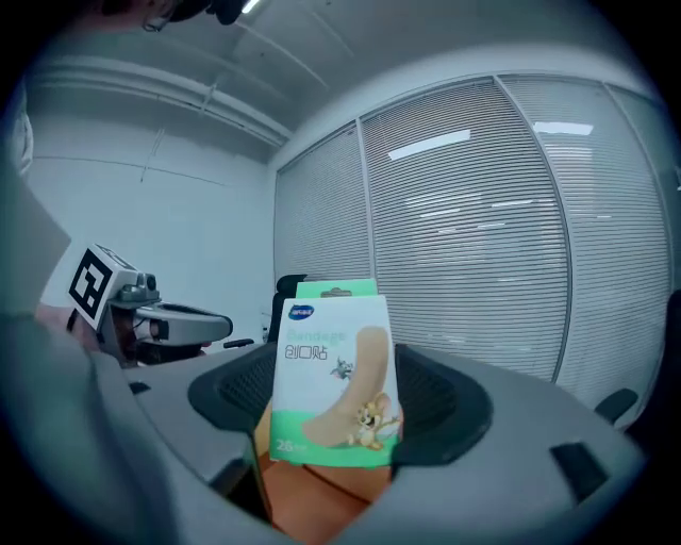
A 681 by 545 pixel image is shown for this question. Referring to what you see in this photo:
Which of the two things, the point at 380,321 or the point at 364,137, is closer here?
the point at 380,321

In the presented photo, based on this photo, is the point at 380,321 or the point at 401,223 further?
the point at 401,223

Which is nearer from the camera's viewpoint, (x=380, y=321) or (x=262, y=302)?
(x=380, y=321)

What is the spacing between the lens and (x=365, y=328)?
86mm

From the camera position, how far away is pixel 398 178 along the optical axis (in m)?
0.881

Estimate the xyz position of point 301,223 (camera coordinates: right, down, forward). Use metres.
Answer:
(-0.346, -0.415, 1.393)

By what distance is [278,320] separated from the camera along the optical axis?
1249mm

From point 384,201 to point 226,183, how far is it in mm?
1701

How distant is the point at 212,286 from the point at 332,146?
172.3 cm

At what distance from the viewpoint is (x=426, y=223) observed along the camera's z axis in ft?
2.619

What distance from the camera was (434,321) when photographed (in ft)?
2.522

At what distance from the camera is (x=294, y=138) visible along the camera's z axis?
1.501 metres

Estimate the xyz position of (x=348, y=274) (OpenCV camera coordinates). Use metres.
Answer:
(0.058, 0.035, 1.106)

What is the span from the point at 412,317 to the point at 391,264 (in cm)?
33.0

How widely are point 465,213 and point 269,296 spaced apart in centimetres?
181.6

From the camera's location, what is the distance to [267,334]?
143.9cm

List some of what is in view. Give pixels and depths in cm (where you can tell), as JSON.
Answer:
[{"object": "orange container", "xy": [320, 501]}, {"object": "package", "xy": [335, 374], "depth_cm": 7.3}]

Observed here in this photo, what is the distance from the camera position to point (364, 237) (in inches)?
40.65
